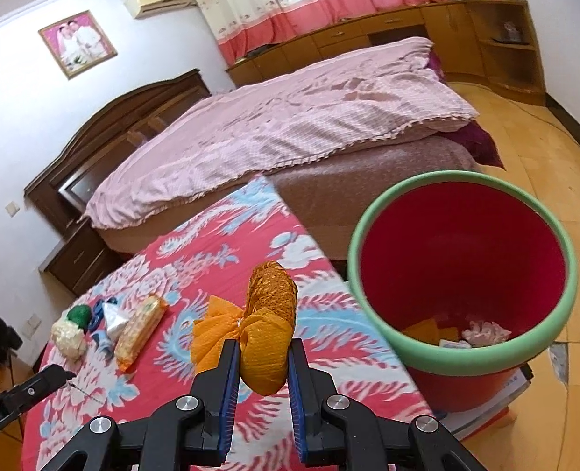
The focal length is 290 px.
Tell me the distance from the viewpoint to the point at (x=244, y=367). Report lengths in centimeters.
Depth: 9.8 cm.

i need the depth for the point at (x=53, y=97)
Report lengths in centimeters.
Its depth is about 147.0 cm.

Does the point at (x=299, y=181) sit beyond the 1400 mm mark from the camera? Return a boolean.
false

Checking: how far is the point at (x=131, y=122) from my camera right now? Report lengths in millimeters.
Around 2031 mm.

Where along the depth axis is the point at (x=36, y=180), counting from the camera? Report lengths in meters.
1.384 m from the camera.

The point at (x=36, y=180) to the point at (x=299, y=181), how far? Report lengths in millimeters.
I get 1876 mm.

